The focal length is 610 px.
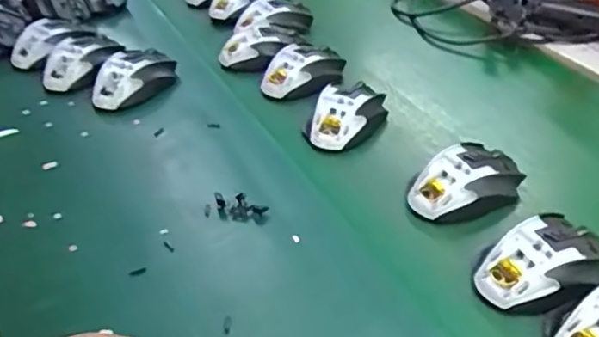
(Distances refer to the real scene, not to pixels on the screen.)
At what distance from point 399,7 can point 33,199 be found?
61.3 cm

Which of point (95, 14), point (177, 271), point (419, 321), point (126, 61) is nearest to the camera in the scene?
point (419, 321)

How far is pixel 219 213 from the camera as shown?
1.863 feet

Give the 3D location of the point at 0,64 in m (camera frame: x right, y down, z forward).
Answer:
(-0.401, -0.139, 0.814)

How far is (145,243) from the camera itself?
535mm

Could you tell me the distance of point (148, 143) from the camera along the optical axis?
2.164ft

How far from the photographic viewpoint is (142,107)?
2.354 ft

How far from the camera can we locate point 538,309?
47.2cm

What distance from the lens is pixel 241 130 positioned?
0.68 metres

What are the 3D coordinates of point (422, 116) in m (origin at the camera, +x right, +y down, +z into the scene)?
(0.140, -0.059, 0.692)

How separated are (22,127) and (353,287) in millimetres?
435

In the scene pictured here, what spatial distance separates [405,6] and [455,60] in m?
0.17

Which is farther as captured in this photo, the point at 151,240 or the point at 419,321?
the point at 151,240

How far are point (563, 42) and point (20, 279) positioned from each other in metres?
0.71

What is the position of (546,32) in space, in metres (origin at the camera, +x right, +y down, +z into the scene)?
(0.335, -0.185, 0.821)

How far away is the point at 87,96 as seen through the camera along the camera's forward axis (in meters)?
0.74

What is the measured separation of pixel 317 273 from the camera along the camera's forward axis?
1.655ft

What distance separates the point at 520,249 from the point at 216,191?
27.9 centimetres

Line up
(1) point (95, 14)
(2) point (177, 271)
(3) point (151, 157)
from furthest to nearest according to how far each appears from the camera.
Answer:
(1) point (95, 14) → (3) point (151, 157) → (2) point (177, 271)

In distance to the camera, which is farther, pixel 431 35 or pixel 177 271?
pixel 431 35

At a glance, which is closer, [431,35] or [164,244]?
[164,244]

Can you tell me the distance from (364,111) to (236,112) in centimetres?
15.9

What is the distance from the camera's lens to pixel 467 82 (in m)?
0.82
